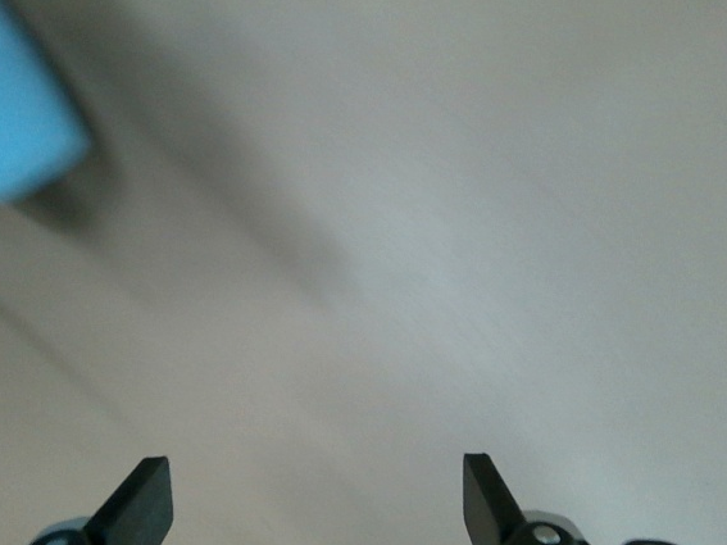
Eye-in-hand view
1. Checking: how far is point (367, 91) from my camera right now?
approx. 26.3 centimetres
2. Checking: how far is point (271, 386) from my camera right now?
approx. 29.5 centimetres
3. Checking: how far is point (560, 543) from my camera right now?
approx. 10.0 centimetres
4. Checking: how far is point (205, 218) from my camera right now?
approx. 26.7 centimetres
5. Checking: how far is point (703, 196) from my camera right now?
approx. 30.5 centimetres
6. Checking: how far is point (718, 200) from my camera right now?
approx. 30.7 centimetres
